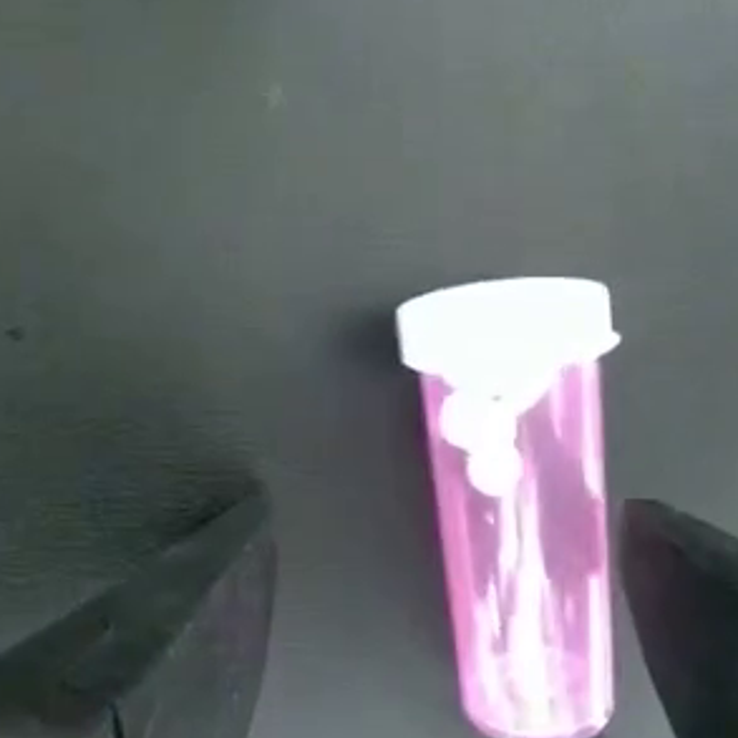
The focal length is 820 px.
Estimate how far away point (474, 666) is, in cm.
11.4
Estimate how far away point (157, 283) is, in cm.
10.0
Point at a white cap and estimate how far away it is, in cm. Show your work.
Position in the image: (505, 328)
Edge pixels: (401, 342), (611, 315)
Apparent span = √((611 - 401)² + (342 - 315)²) = 212 px
Actual span ≈ 2.8 cm
Depth = focal length × actual span / apparent span = 820 × 2.8 / 212 = 10.8 cm
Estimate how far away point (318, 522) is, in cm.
11.6
